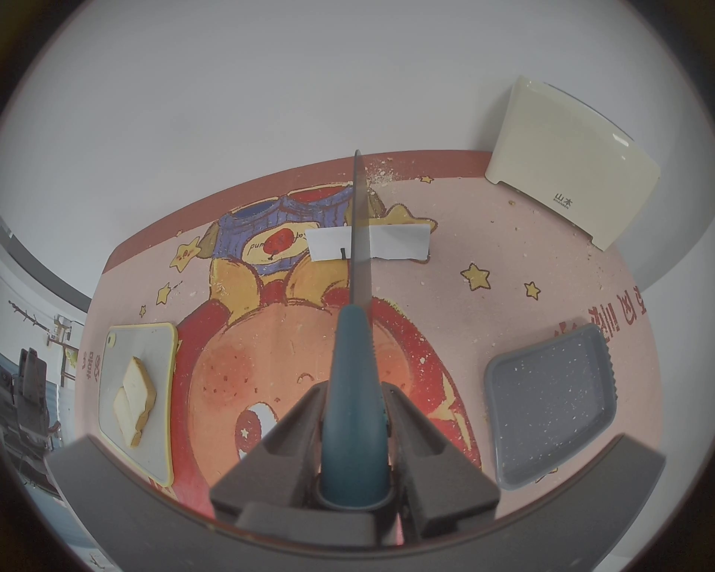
* **the surface at (406, 196) z distance from camera:** 23.0 cm.
* **deeper of the surface at (404, 284) and the surface at (317, 157):** The surface at (317, 157).
* **real distance the surface at (406, 196) to the surface at (404, 284):** 12.8 cm.
